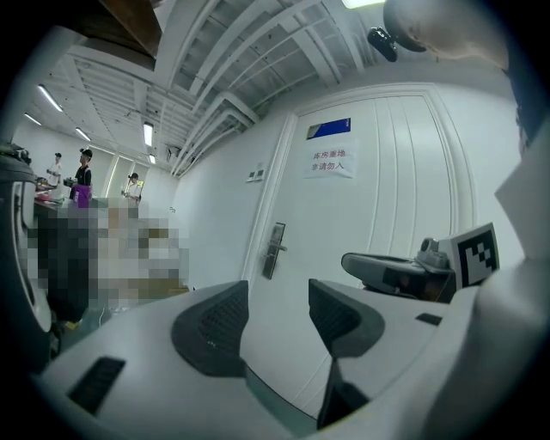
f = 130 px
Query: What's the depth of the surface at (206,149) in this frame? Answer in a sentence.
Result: The surface at (206,149) is at a depth of 257.5cm.
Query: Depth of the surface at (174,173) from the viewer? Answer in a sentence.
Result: Along the camera's viewing axis, the surface at (174,173) is 392.9cm out.
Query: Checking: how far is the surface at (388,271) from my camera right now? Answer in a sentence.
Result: The range from the camera to the surface at (388,271) is 10.7cm.
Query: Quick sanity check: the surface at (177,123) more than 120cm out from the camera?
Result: Yep
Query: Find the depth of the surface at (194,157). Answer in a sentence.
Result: The surface at (194,157) is at a depth of 256.5cm.
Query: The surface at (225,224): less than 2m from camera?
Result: Yep
